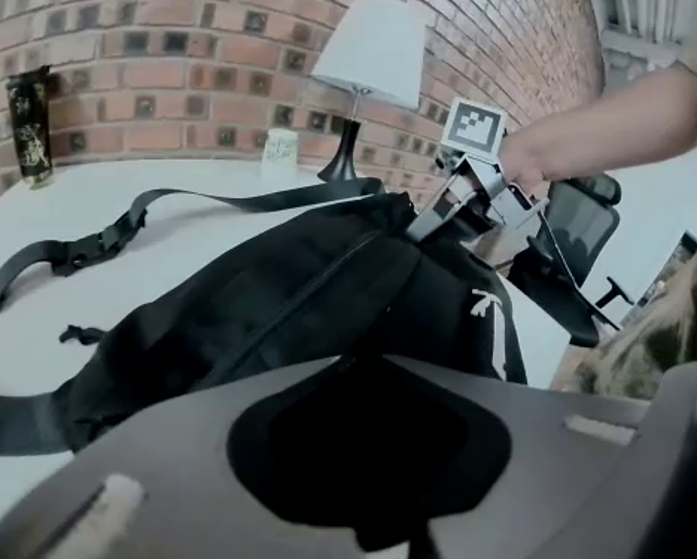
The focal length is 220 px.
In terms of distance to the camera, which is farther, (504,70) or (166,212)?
(504,70)

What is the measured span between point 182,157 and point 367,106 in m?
0.45

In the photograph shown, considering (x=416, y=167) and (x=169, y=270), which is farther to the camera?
(x=416, y=167)

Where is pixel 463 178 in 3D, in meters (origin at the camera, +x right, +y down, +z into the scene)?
(0.133, -0.114, 0.223)

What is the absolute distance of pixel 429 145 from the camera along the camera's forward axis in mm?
634

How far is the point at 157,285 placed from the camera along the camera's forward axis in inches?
5.95

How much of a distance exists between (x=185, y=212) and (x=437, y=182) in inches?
32.17

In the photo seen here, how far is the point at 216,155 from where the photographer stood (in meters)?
0.39

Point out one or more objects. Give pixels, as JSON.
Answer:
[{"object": "wall", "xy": [173, 6]}]

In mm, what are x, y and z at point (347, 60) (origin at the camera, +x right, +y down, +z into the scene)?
(-4, -333, 250)

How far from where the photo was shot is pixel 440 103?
0.53 meters

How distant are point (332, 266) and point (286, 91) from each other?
1.482 ft

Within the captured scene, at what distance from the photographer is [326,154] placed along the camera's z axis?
1.672ft

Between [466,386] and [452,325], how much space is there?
7.7cm

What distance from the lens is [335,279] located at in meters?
0.15

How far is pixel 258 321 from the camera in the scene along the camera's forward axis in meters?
0.12

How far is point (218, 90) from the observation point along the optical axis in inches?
12.03

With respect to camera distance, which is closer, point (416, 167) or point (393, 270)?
point (393, 270)
